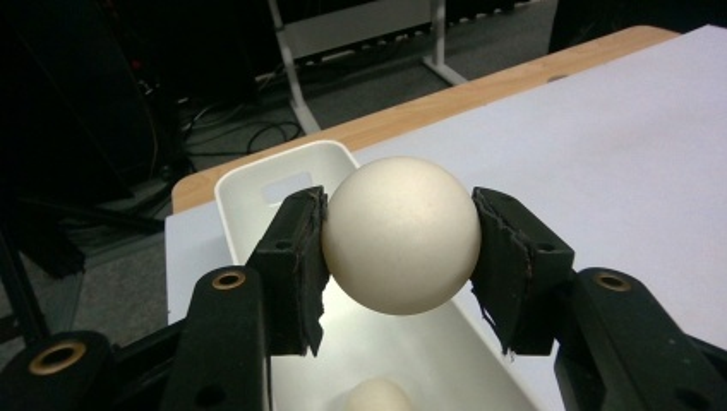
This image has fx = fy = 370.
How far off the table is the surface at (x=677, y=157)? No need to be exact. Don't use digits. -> zero millimetres
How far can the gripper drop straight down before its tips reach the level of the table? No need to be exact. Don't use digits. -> one hundred sixty-seven millimetres
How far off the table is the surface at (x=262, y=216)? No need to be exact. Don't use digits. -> forty-nine millimetres
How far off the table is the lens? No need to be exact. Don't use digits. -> two hundred fifty-two millimetres
